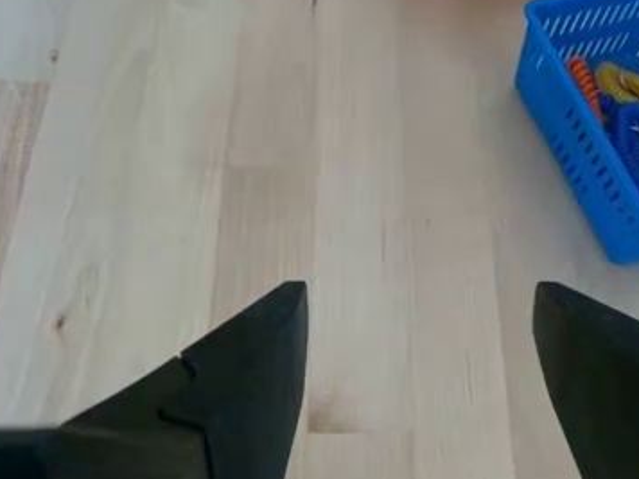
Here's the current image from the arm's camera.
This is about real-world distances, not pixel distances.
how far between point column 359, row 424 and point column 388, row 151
14.3 cm
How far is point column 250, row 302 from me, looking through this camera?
28.2 cm
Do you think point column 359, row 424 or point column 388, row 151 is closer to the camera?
Point column 359, row 424
